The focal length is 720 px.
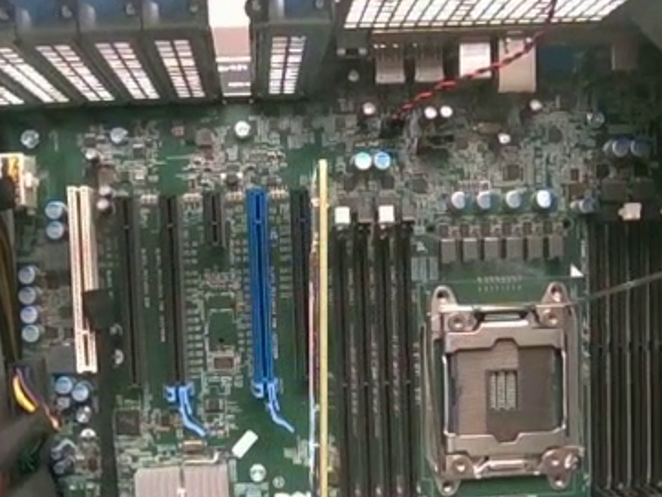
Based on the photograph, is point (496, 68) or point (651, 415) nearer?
point (496, 68)

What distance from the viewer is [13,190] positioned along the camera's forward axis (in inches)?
11.52

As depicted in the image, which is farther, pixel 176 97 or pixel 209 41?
pixel 176 97

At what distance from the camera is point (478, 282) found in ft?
1.171

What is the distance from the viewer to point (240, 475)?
343 millimetres

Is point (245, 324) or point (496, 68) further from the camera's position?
point (245, 324)

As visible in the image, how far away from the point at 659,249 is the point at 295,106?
192mm

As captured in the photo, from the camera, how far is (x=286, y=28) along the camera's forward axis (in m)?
0.248

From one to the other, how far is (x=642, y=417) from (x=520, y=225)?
0.375 feet

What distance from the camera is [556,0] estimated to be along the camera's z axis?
300 mm

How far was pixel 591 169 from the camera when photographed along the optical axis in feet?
1.195

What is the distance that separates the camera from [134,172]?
1.124 ft

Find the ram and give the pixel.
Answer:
[322,355]

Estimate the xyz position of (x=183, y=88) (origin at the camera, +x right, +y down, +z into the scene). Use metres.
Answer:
(-0.065, -0.069, 0.317)

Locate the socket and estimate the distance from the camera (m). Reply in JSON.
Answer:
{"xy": [501, 390], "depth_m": 0.354}

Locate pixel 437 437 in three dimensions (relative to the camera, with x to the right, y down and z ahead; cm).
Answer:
(5.2, 9.3, 35.0)

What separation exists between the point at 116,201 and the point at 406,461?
18.7cm

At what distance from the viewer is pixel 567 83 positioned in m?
0.365

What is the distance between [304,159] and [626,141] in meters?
0.156
